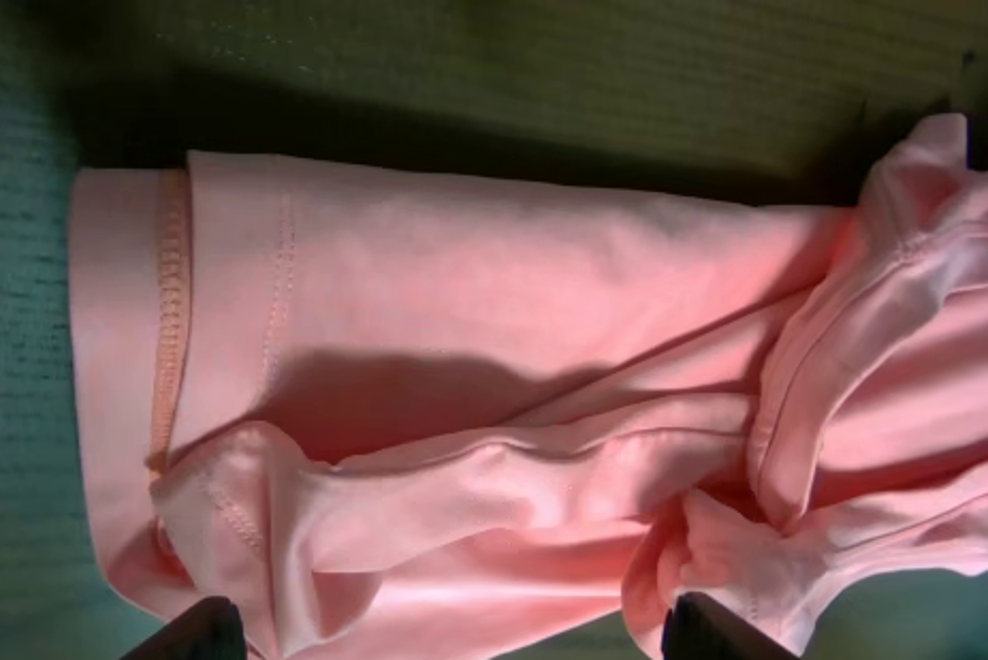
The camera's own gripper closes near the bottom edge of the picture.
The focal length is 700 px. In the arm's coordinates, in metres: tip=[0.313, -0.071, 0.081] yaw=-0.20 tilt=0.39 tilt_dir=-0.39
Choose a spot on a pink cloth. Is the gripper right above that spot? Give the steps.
Pink cloth: pixel (551, 404)
Going straight down, the gripper lands at: (330, 382)
Gap right in the picture: about 0.057 m
Gap up in the picture: about -0.019 m
Picture right, in the arm's axes = (cos(yaw), sin(yaw)) = (cos(-0.20), sin(-0.20)) = (0.980, -0.199)
Picture up, in the arm's axes = (-sin(yaw), cos(yaw)) = (0.199, 0.980)
Move = gap right * picture right + gap up * picture up = 0.057 * (0.980, -0.199) + (-0.019) * (0.199, 0.980) = (0.052, -0.030) m
Target = tip + move = (0.313, -0.071) + (0.052, -0.030) = (0.365, -0.101) m
Length of the move = sqrt(0.052^2 + (-0.030)^2) = 0.060 m
Lined up (within 0.02 m)? 0.060 >= 0.02, so no
